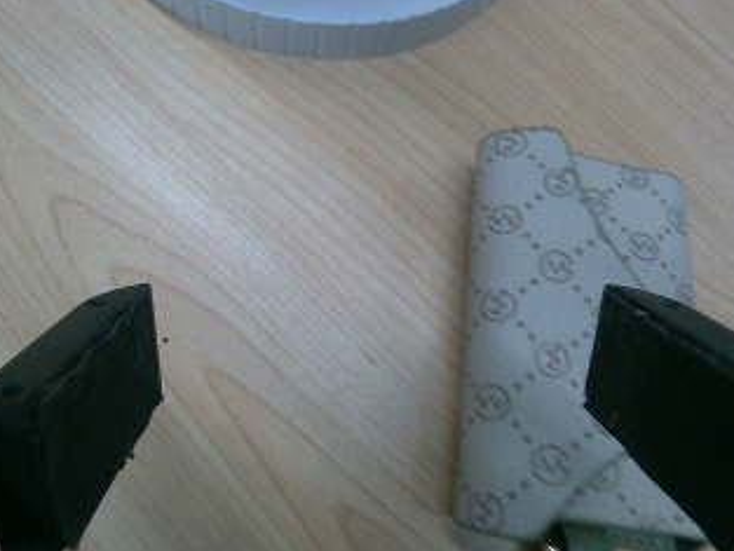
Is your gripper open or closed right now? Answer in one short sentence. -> My gripper is open, with a wide gap between its fingers.
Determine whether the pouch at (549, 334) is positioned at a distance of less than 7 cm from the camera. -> no
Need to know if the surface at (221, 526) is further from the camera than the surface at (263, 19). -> no
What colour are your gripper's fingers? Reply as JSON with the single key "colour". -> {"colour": "black"}
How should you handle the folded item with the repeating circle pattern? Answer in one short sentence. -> Grip it gently across its narrower side and keep it level so that it stays folded and nothing slips out.
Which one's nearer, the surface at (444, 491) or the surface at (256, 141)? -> the surface at (444, 491)
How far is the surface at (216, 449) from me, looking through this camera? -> ~12.7 cm
